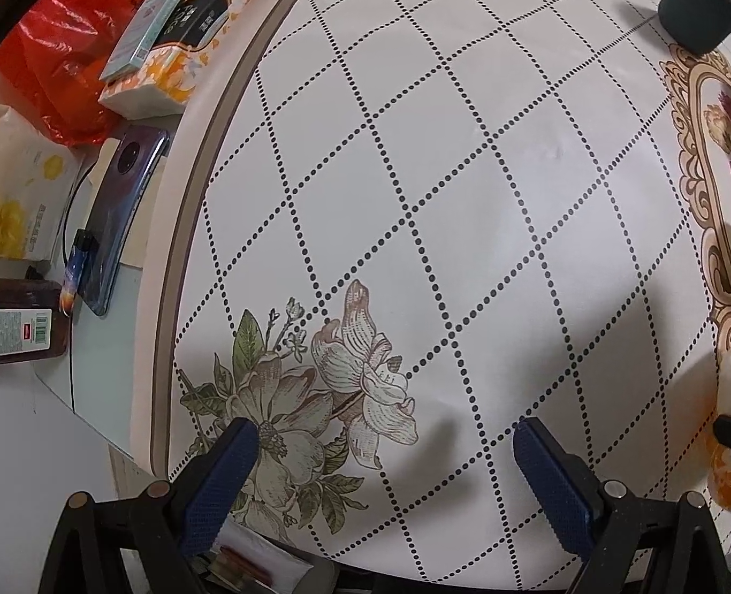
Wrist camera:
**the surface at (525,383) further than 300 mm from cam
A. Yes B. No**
B

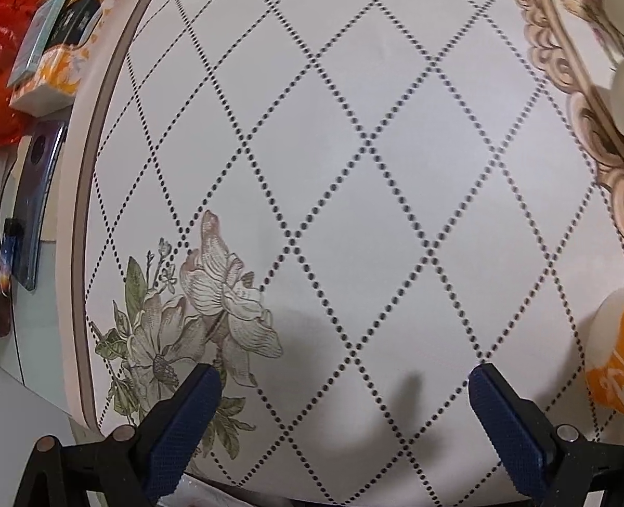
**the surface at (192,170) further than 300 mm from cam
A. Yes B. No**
B

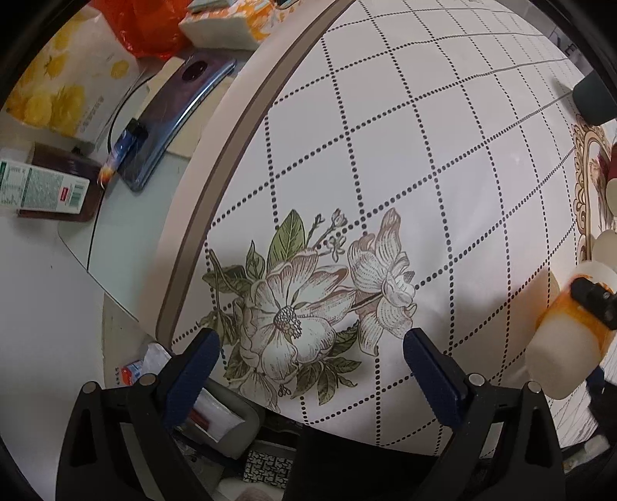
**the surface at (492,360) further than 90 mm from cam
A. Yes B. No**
A

